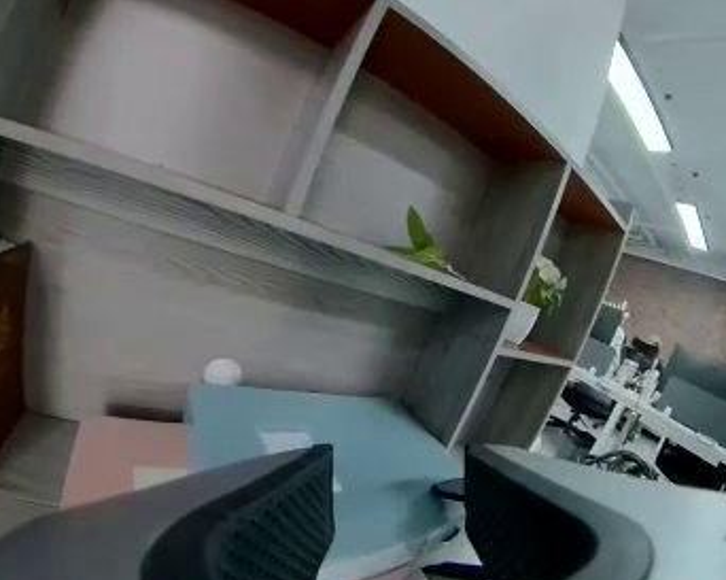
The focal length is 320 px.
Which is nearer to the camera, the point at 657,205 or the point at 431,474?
the point at 431,474

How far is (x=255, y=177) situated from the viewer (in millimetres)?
351

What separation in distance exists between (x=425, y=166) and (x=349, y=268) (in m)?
0.18

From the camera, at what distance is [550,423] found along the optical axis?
2586 mm

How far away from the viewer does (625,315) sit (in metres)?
1.98

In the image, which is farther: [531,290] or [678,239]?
[678,239]

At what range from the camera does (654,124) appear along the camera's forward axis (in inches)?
57.10

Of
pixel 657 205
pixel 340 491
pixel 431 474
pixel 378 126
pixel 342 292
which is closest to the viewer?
pixel 340 491

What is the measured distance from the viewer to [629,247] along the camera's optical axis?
393.4cm

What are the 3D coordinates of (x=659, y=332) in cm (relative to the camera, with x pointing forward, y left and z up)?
(339.2, -411.0, -59.1)

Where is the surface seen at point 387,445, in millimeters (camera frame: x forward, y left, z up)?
(383, -29, -198)

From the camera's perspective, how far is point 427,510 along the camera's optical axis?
28.4 cm

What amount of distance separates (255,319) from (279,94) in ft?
0.90

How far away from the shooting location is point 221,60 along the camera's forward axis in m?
0.30

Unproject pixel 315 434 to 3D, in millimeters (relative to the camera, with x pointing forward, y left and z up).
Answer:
(350, 57, -166)

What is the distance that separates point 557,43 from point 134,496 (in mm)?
781

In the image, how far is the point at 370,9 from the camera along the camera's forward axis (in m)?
0.22

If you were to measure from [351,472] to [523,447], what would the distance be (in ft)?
1.43

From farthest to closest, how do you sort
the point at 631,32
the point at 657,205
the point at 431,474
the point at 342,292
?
the point at 657,205
the point at 631,32
the point at 342,292
the point at 431,474

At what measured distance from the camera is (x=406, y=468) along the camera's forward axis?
0.35 m

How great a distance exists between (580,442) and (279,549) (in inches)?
110.20

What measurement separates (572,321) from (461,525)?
0.44 metres
